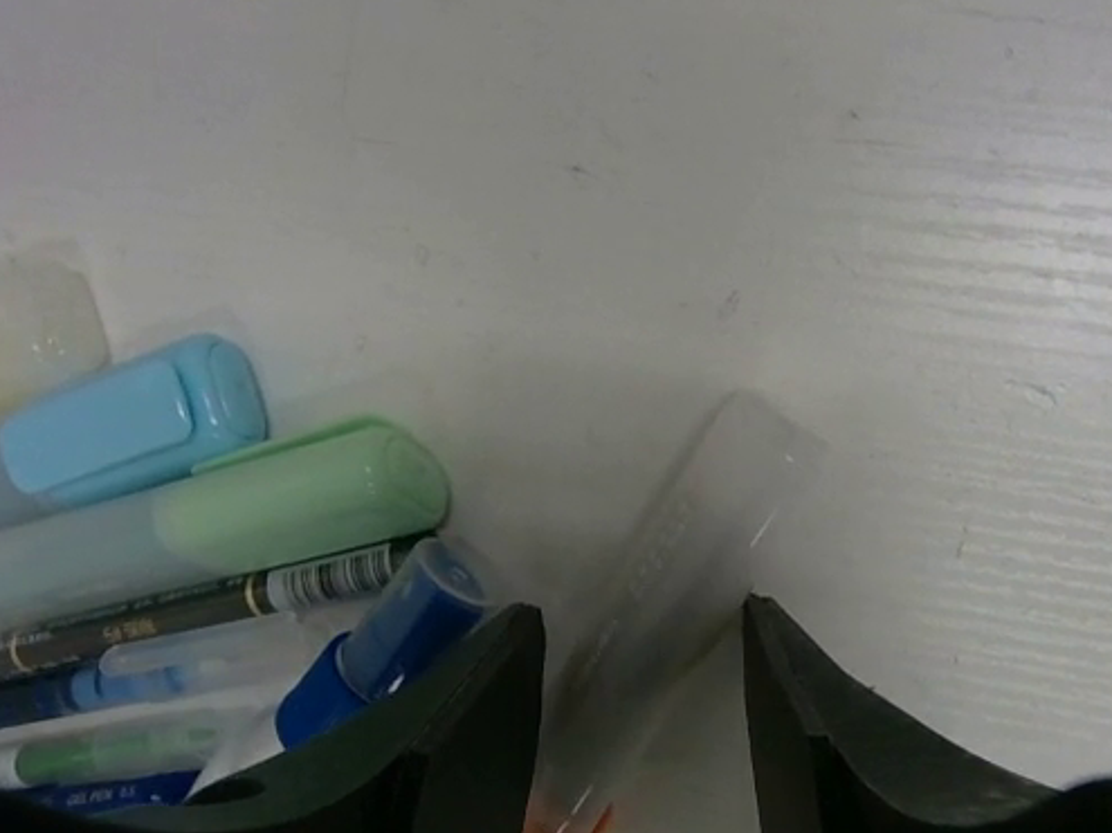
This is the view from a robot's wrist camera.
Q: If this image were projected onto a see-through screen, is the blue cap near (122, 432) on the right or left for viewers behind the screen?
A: right
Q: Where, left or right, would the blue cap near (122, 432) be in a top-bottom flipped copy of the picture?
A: left
